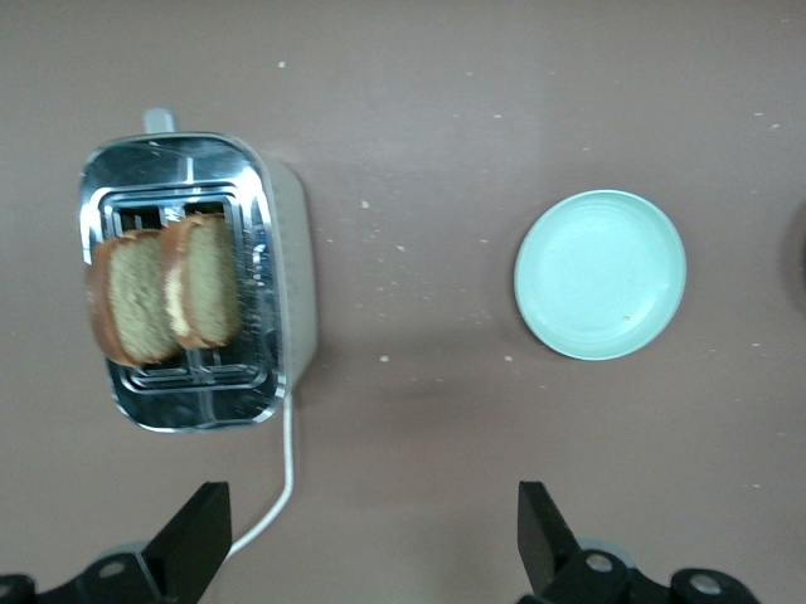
Can you estimate how wide the pale green plate at (x=600, y=267) actually is? Round it.
=> 20 cm
Which one is less deep in the scene, the pale green plate at (x=600, y=267) or the bread slice at (x=203, y=305)?
=> The bread slice
What is the maximum extent of the bread slice at (x=203, y=305)? Round it.
=> 10 cm
what is distance of the brown crust at (x=102, y=317) to the camera
Round it.
=> 35 cm
